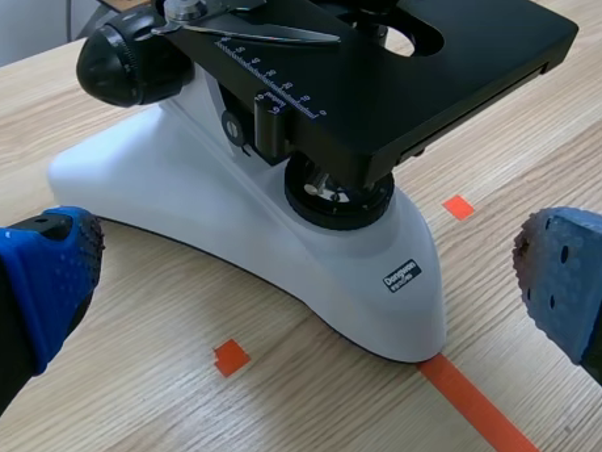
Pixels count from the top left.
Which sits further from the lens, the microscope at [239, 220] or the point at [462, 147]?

point at [462, 147]

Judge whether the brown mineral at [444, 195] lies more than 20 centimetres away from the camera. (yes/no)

Not visible.

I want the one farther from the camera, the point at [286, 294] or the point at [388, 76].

point at [286, 294]

